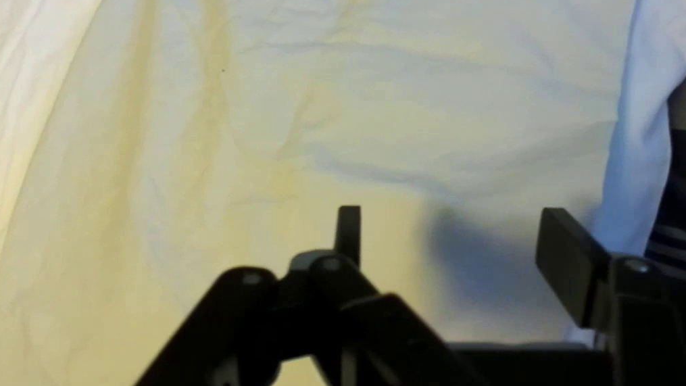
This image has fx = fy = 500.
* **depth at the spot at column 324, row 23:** 0.29 meters
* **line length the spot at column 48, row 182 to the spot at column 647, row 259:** 0.40 meters
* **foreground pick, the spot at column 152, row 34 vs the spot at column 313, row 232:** the spot at column 313, row 232
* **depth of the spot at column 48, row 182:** 0.36 meters
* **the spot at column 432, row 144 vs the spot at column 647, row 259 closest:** the spot at column 432, row 144
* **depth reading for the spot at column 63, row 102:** 0.38 meters
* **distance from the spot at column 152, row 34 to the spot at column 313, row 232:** 0.21 meters
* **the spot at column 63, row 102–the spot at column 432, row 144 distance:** 0.29 meters
